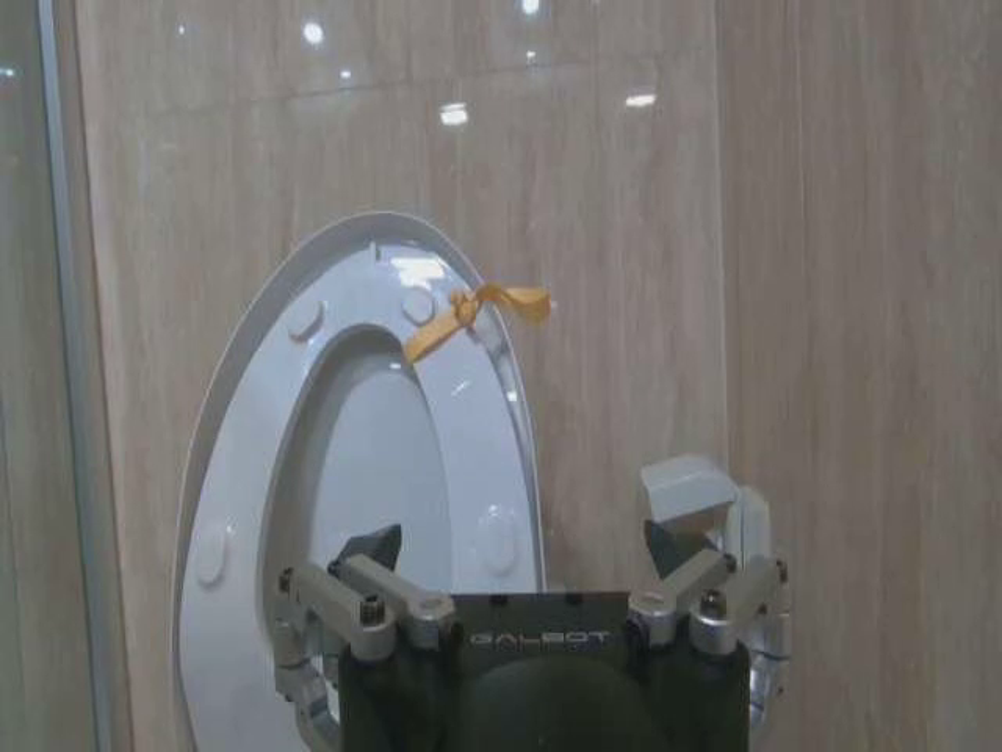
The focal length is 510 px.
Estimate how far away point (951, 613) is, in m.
0.355
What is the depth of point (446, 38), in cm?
81.2
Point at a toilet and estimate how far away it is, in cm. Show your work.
Pixel: (329, 442)
Endpoints: (182, 494), (535, 464)
Apparent size = √((535 − 182)² + (494 − 464)²) = 354 px
Physical size ≈ 36.2 cm
Distance = focal length × physical size ÷ apparent size = 510 × 36.2 ÷ 354 = 52.2 cm
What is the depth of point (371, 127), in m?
0.825
